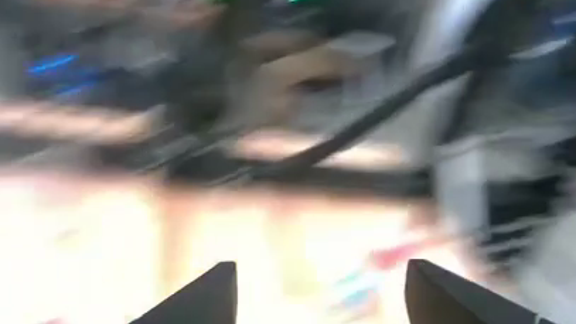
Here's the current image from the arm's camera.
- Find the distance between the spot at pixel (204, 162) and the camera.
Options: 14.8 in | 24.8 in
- 24.8 in
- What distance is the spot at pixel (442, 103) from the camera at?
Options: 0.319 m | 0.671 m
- 0.671 m
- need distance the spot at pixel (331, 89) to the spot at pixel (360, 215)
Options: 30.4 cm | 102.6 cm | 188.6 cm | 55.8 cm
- 188.6 cm
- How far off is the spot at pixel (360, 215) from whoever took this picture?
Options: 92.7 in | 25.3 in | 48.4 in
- 25.3 in
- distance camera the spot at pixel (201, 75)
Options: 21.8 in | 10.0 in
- 21.8 in
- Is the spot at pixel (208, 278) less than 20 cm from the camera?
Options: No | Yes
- Yes
